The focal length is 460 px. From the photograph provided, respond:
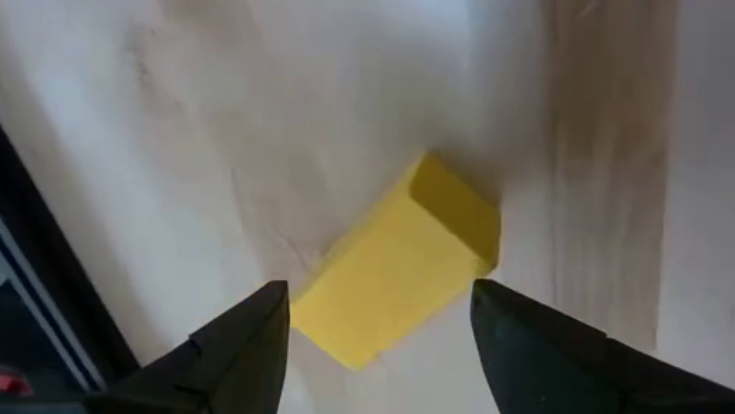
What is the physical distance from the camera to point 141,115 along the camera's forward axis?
15.4 centimetres

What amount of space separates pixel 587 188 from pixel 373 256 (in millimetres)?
60

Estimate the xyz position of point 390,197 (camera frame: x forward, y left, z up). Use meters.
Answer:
(0.123, -0.006, 0.003)

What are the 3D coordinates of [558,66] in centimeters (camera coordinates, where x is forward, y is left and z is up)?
(11.5, -4.6, 3.4)

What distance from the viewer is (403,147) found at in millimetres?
135

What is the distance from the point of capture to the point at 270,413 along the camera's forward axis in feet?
0.28

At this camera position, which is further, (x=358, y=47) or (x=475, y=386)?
(x=475, y=386)

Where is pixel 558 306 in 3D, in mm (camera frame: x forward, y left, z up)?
(145, -59, -31)

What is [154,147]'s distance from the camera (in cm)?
15.9

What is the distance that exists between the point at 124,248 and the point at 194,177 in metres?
0.06

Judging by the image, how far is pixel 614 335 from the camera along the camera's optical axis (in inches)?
5.70

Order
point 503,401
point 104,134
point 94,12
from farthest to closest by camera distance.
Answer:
1. point 104,134
2. point 94,12
3. point 503,401

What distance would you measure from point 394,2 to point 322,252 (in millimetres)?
83

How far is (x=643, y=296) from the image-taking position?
0.14 meters

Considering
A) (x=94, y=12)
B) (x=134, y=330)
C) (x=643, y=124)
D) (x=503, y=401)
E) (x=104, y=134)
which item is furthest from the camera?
(x=134, y=330)

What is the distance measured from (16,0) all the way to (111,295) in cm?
12.4

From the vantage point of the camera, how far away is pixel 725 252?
0.12m

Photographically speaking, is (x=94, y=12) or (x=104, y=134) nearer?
(x=94, y=12)

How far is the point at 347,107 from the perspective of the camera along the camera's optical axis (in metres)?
0.13

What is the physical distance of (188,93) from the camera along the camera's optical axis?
0.477 ft

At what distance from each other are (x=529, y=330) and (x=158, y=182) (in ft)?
0.46

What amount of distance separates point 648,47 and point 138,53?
142 millimetres

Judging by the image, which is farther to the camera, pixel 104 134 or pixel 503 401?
pixel 104 134
